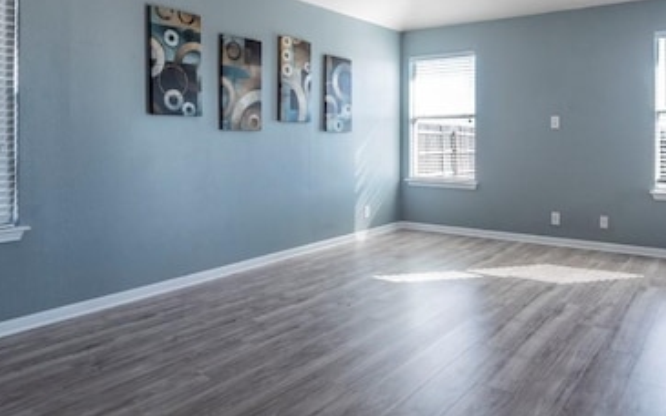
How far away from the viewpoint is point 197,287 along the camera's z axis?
14.0 feet

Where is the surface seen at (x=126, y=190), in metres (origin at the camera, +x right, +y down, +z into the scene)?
(-1.45, -0.16, 3.90)

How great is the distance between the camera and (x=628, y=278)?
376 centimetres

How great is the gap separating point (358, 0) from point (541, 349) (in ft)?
13.2

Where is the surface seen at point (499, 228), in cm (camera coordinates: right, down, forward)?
(198, 25, 552)

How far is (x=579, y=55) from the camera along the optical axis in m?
4.65

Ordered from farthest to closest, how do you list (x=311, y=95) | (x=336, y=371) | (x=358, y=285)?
(x=311, y=95), (x=358, y=285), (x=336, y=371)

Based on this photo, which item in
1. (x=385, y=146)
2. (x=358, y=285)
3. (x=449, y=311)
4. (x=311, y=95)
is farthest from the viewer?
(x=385, y=146)

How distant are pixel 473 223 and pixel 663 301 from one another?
269cm

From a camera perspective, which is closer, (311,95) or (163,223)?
(163,223)

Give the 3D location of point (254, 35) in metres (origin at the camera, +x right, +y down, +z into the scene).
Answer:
(-0.69, -1.60, 4.51)

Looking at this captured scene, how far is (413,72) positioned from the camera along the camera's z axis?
612cm

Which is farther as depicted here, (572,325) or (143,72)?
(143,72)

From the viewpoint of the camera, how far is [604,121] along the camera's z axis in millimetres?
4548

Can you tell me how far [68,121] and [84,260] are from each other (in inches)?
37.1

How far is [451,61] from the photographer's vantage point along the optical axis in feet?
18.9

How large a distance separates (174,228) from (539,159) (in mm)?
3705

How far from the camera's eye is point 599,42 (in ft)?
14.7

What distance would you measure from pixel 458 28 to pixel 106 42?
3778mm

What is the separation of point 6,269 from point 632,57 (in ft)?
17.5

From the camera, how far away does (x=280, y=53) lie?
473 cm

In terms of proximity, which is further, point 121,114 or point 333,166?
point 333,166

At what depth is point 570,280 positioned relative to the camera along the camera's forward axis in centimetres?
382
